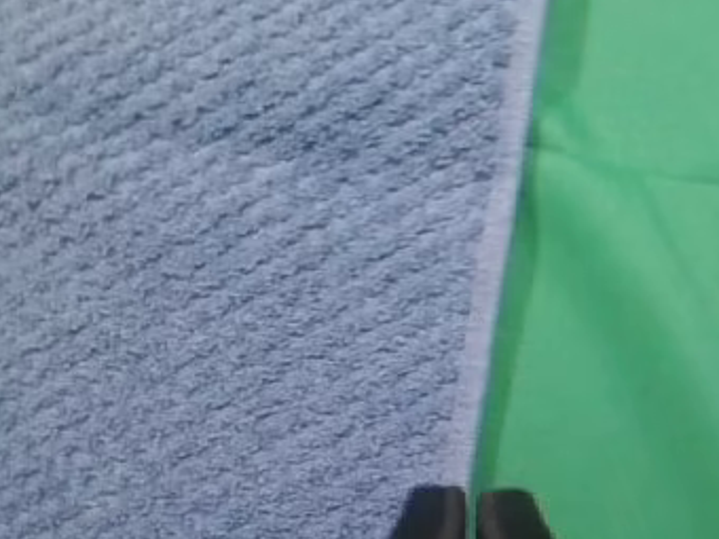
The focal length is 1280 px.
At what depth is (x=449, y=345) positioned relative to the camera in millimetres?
293

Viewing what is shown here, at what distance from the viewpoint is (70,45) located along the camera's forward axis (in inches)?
12.42

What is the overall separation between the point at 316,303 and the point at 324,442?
0.032 meters

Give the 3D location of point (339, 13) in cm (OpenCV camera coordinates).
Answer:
(-0.5, -6.0, 30.6)

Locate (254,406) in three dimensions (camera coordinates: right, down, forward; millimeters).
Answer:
(-24, 32, 299)

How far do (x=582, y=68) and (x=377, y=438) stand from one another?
100 mm

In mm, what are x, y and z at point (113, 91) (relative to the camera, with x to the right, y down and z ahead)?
(-58, -42, 313)

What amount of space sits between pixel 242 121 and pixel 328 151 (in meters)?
0.022

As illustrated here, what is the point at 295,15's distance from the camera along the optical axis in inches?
12.11

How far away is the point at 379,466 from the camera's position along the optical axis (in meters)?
0.293

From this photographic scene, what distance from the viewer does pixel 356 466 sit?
0.294 meters

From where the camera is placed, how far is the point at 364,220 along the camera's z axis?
0.300 meters

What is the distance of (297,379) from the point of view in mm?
298

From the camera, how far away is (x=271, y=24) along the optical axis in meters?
0.308

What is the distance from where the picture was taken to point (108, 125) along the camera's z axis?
31.3 cm

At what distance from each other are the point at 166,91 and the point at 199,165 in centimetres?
1.9
